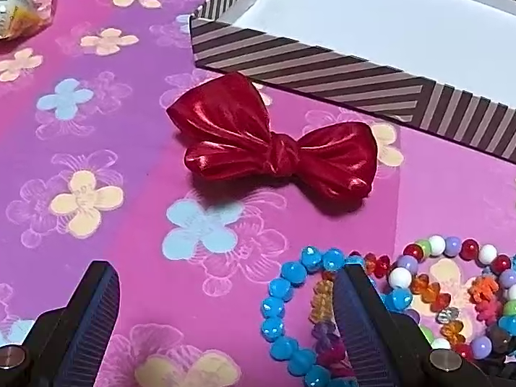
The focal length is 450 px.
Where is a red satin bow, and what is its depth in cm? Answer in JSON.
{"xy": [277, 146], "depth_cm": 21.0}
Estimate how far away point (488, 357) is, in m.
0.143
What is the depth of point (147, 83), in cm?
28.3
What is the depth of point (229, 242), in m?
0.200
